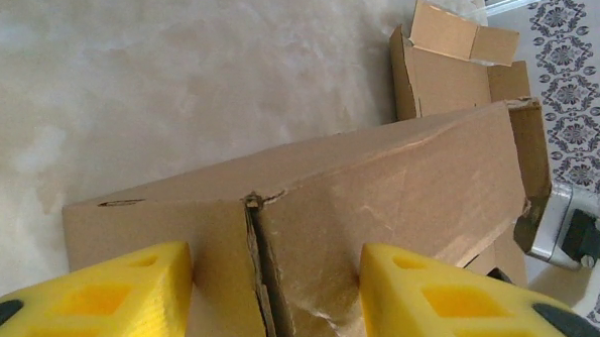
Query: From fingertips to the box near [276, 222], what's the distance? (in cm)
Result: 1.5 centimeters
